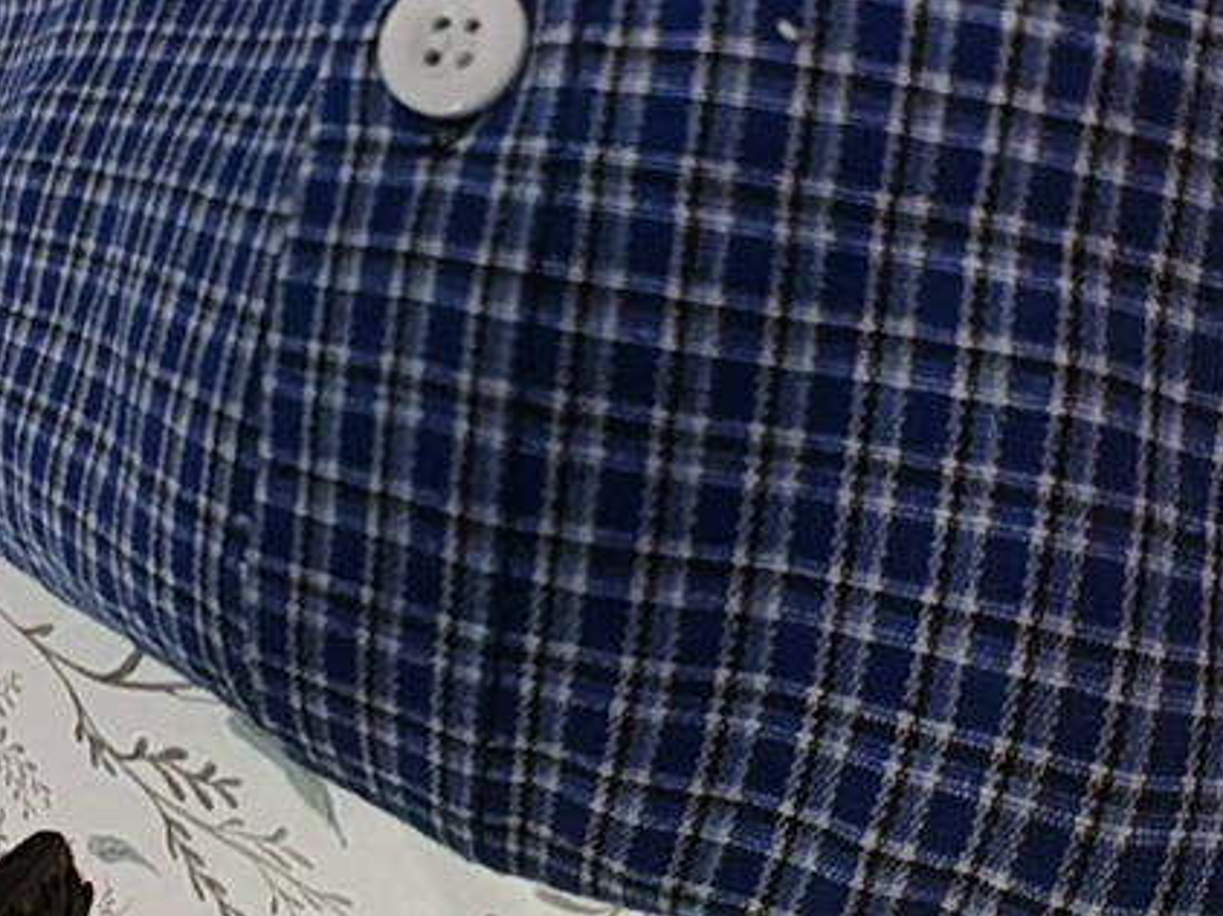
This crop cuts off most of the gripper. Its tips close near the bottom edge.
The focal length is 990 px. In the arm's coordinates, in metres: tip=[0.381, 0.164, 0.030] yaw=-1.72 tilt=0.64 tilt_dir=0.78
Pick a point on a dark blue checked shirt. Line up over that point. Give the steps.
Dark blue checked shirt: at (795, 471)
Where the gripper would land: (613, 790)
Gap right in the image ≈ 0.027 m
Gap up in the image ≈ 0.047 m
Image right, in the arm's axes = (cos(yaw), sin(yaw)) = (cos(-1.72), sin(-1.72)) = (-0.149, -0.989)
Image up, in the arm's axes = (-sin(yaw), cos(yaw)) = (0.989, -0.149)
Move = gap right × image right + gap up × image up = 0.027 × (-0.149, -0.989) + 0.047 × (0.989, -0.149) = (0.042, -0.034) m
New position = tip + move = (0.381, 0.164) + (0.042, -0.034) = (0.423, 0.130) m
Length of the move = √(0.042² + (-0.034)²) = 0.054 m
Lined up to begin with (within 0.02 m)? 0.054 ≥ 0.02, so no
